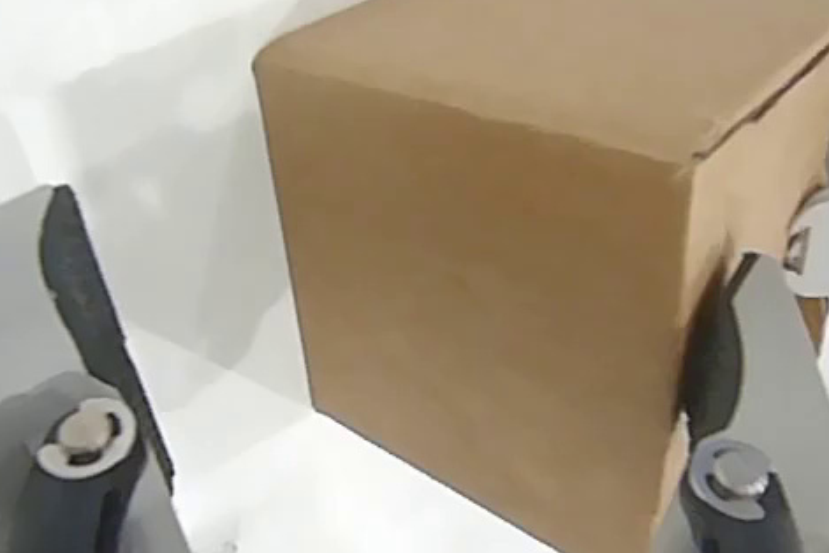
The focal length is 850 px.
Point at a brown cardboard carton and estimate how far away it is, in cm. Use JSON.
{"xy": [528, 148], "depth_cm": 11.2}
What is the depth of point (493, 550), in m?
0.28
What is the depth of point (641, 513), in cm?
12.9
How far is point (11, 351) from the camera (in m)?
0.09
